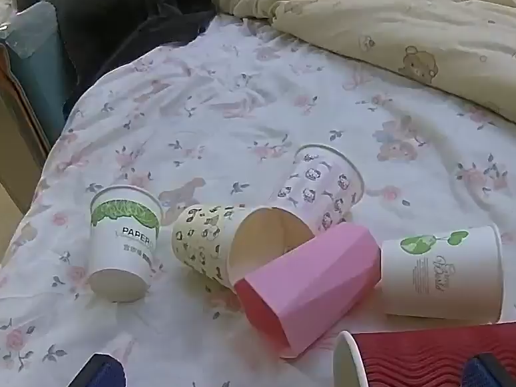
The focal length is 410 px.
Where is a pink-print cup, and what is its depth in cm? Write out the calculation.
Location: (321, 190)
Opposite edges: (291, 169), (351, 209)
Span in pixels = sqrt((351 - 291)^2 + (209 - 169)^2) = 72 px
Physical span: about 5.9 cm
Depth = focal length * physical span / span in pixels = 410 * 5.9 / 72 = 33.6 cm
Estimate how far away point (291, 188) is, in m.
0.319
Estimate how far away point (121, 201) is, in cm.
33.3
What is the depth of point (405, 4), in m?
0.518
